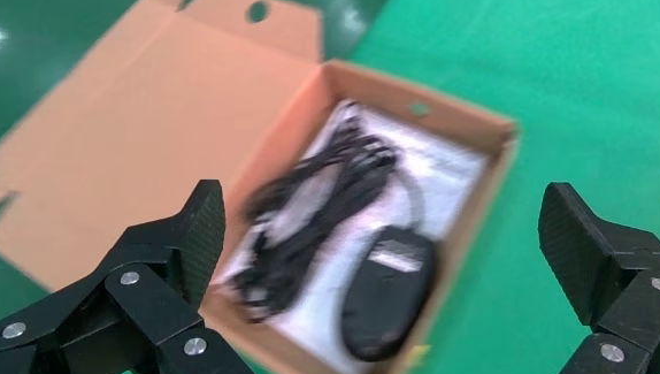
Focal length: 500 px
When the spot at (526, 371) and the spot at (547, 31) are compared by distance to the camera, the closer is the spot at (526, 371).
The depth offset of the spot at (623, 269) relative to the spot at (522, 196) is -26.0 cm.
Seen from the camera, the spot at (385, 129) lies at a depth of 41.8 cm.
